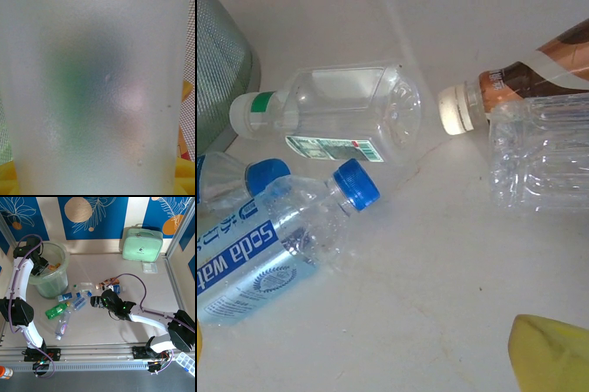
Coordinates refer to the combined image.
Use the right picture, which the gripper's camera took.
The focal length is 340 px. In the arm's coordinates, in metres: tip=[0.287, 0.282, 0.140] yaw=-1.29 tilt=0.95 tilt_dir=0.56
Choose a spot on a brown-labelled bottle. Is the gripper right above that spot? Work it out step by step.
Brown-labelled bottle: pixel (543, 65)
Where the gripper would land: (432, 349)
Gap right in the picture ≈ 0.085 m
Gap up in the picture ≈ 0.147 m
Picture right, in the arm's axes = (cos(yaw), sin(yaw)) = (cos(-1.29), sin(-1.29)) = (0.277, -0.961)
Picture up, in the arm's axes = (-sin(yaw), cos(yaw)) = (0.961, 0.277)
Move = gap right · picture right + gap up · picture up = 0.085 · (0.277, -0.961) + 0.147 · (0.961, 0.277) = (0.165, -0.041) m
Goal = tip + move = (0.287, 0.282) + (0.165, -0.041) = (0.452, 0.241) m
Distance to move = √(0.165² + (-0.041)²) = 0.170 m
Lined up (within 0.02 m)? 0.170 ≥ 0.02, so no
